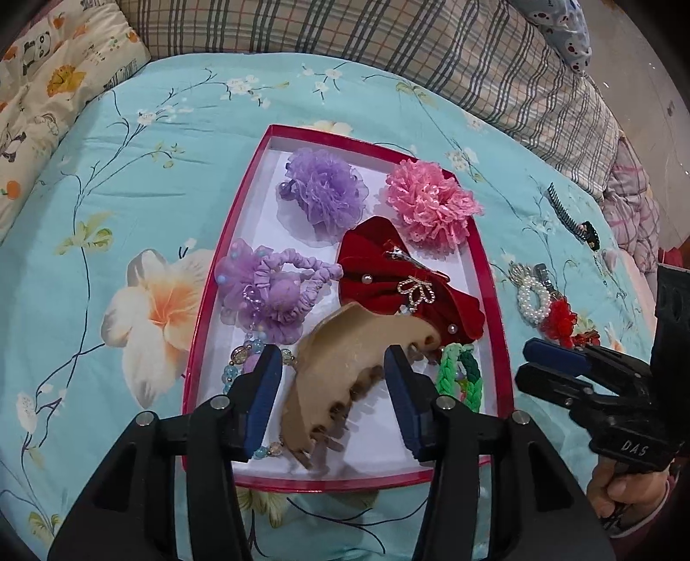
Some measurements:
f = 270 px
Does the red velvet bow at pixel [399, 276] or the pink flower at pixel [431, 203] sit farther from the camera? the pink flower
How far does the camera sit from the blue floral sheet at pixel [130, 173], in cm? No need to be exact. about 19 centimetres
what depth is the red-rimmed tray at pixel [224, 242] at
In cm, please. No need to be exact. about 16 centimetres
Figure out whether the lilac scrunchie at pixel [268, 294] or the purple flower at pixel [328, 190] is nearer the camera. the lilac scrunchie
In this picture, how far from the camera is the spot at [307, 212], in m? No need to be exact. about 0.21 metres
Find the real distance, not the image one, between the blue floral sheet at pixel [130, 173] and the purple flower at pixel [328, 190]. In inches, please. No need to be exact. about 8 inches
